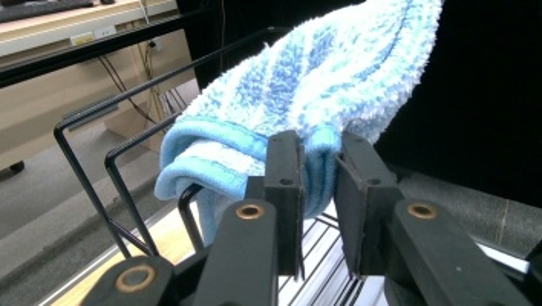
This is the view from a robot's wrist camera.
[request] How far from the spot at pixel (539, 52) is the spot at pixel (222, 169), in mm? A rough figure will do. Reply in plain English.
[reply] ~1113mm
[request] I'd like to know the distance between the spot at pixel (282, 52) and the spot at pixel (26, 29). [mm] A rough figure will do. Reply in plain English.
[reply] ~1294mm
[request] Tell me by how much the spot at pixel (127, 127) is farther from the camera than the spot at pixel (26, 29). [mm] A rough figure will do. Reply in plain English.
[reply] Just about 698mm.
[request] Need depth of the spot at pixel (479, 196) from the camera. [mm] A rough figure will do. Reply in plain English.
[reply] Depth: 1337mm.
[request] Does the spot at pixel (282, 52) lie beyond 300mm of the camera? (Y/N)
[reply] N
[request] From the camera's point of view, is the spot at pixel (222, 169) or the spot at pixel (509, 202) farther away? Reply in plain English.
[reply] The spot at pixel (509, 202), by depth.
[request] What is the true 3D distance from the spot at pixel (509, 202) to the spot at pixel (479, 196), in mm? A rough figure will do. Reply in plain English.
[reply] Best guess: 103mm.
[request] Say the depth of the spot at pixel (539, 52). [mm] A rough figure will do. Reply in plain English.
[reply] It's roughly 872mm from the lens.
